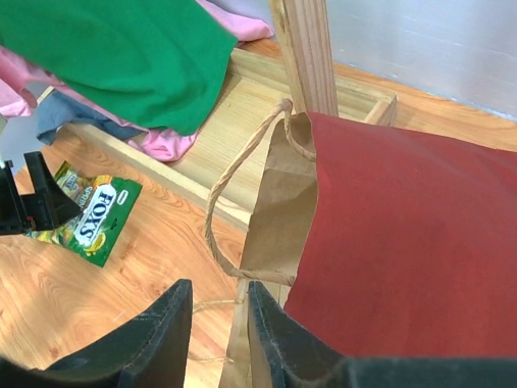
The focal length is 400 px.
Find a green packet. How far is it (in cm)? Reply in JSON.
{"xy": [106, 197], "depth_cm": 59.7}
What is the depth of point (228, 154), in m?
0.585
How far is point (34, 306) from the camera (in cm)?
58.3
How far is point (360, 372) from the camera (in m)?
0.033
